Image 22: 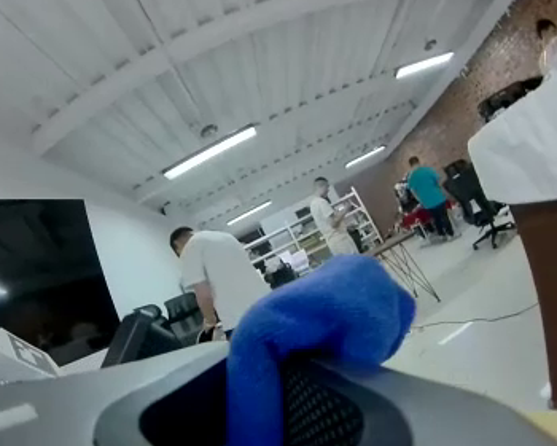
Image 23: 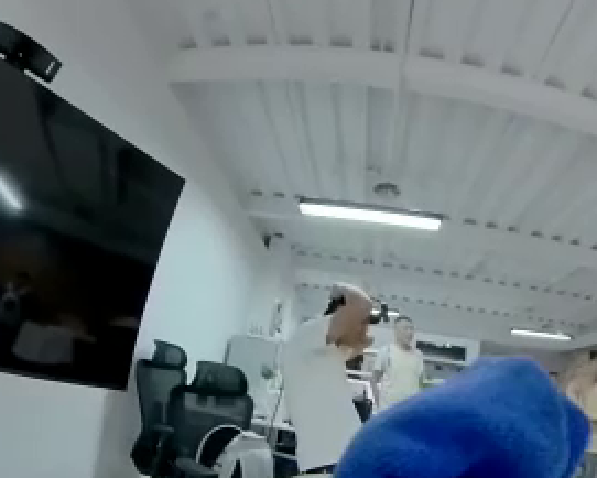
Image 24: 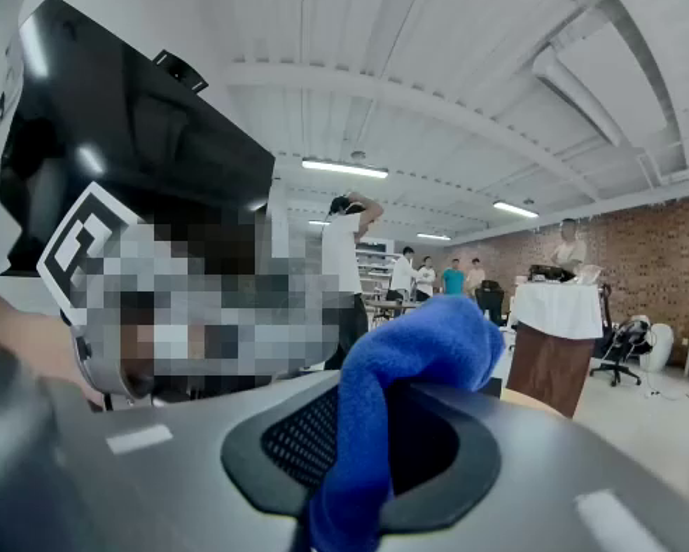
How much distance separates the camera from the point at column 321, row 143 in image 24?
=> 9.1 feet
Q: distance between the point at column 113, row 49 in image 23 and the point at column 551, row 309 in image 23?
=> 18.0 feet
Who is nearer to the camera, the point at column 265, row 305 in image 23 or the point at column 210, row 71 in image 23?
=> The point at column 210, row 71 in image 23
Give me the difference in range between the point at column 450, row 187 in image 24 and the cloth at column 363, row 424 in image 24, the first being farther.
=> 11.5 feet
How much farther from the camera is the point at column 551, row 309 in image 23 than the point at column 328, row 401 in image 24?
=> 12.5 feet
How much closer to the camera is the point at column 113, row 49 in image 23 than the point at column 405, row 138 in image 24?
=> 2.5 feet
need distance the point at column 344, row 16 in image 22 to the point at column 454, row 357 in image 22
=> 10.6 feet
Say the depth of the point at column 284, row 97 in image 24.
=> 6.2 feet
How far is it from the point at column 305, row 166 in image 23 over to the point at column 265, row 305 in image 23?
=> 6.2 feet
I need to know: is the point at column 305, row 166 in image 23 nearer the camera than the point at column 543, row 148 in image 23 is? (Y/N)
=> N
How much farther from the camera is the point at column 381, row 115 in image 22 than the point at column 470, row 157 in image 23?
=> 7.9 feet
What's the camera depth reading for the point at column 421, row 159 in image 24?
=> 9.5 feet
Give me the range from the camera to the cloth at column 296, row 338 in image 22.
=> 0.3 feet
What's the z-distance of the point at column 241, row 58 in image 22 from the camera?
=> 7.0 feet
